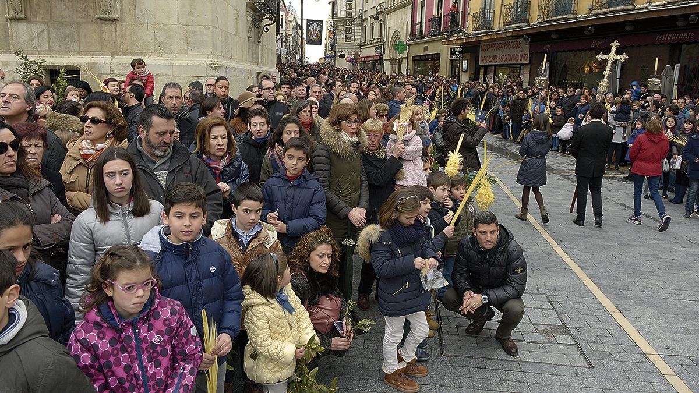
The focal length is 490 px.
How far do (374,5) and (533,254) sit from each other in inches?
2511

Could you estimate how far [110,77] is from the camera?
908cm

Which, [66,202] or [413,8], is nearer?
[66,202]

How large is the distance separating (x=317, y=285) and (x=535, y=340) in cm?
240

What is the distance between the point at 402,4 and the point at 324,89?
43.1 meters

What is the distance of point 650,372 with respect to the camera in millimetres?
4402

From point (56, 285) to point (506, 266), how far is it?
11.9ft

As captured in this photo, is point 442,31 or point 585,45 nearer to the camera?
point 585,45

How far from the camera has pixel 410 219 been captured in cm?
413

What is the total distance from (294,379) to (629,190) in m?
11.1

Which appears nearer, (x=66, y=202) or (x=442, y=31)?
(x=66, y=202)

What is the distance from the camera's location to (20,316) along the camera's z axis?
78.4 inches

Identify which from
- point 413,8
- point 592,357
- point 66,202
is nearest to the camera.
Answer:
point 66,202

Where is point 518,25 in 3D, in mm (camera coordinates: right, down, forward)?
(9133, -9275, 26672)

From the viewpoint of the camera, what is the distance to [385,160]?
18.3ft

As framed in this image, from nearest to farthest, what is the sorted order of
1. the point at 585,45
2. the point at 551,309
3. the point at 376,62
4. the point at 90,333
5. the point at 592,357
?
1. the point at 90,333
2. the point at 592,357
3. the point at 551,309
4. the point at 585,45
5. the point at 376,62

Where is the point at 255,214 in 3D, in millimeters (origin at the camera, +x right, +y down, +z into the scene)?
(-722, 139, 3777)

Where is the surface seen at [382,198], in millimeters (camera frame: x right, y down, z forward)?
(379, 27, 5676)

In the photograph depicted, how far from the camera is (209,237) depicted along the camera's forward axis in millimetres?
3938

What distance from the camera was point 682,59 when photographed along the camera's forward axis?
18188 millimetres

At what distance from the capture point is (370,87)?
11.4m

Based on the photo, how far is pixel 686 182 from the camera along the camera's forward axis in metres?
10.4

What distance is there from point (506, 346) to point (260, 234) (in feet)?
8.50
